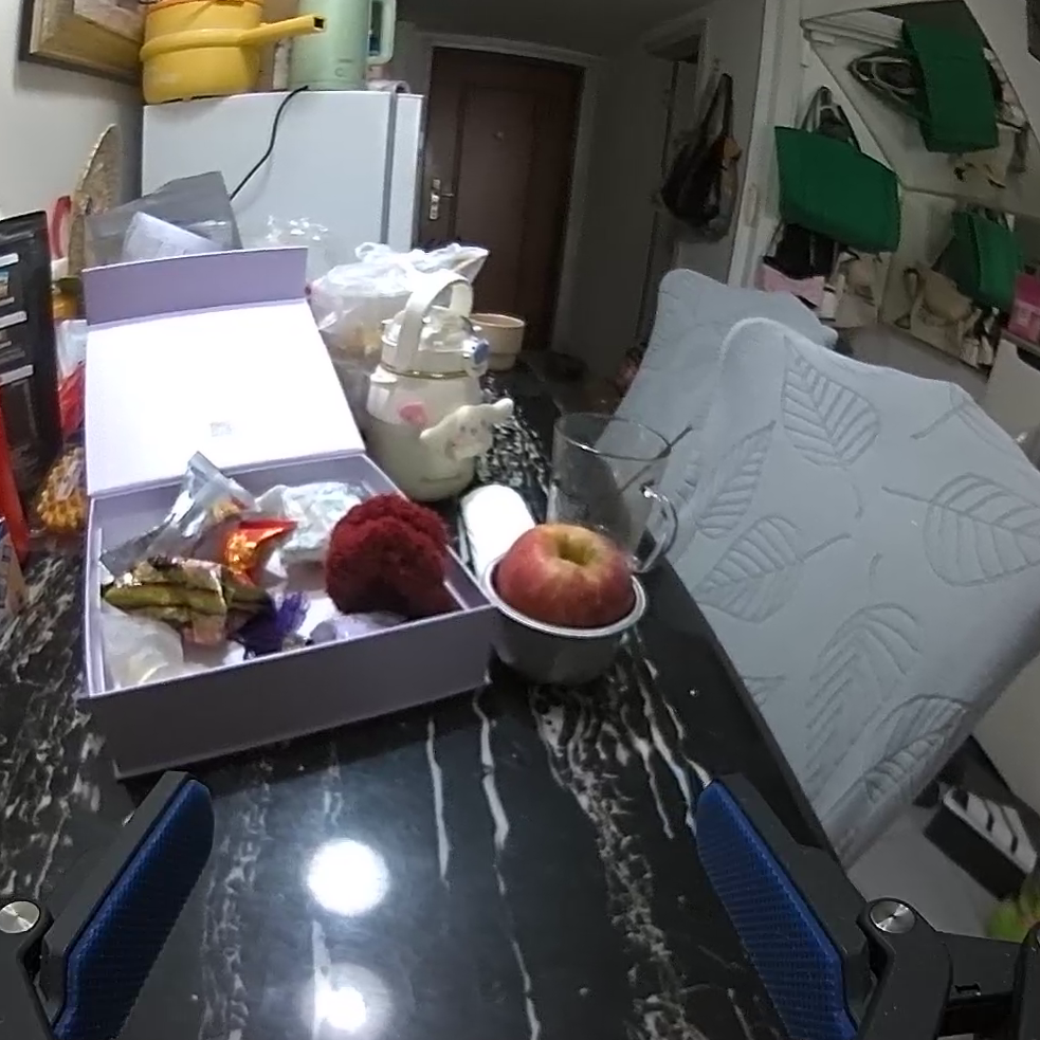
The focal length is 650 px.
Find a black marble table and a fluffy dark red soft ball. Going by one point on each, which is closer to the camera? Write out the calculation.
Black marble table: at (425, 929), depth ≈ 25.2 cm
Fluffy dark red soft ball: at (385, 553), depth ≈ 34.0 cm
Depths: 25.2 < 34.0
Closer to the camera: black marble table
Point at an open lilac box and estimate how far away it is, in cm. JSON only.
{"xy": [299, 706], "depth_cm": 32.5}
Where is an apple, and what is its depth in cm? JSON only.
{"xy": [563, 573], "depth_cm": 34.5}
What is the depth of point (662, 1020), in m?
0.219
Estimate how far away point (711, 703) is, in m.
0.384
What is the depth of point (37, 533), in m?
0.455
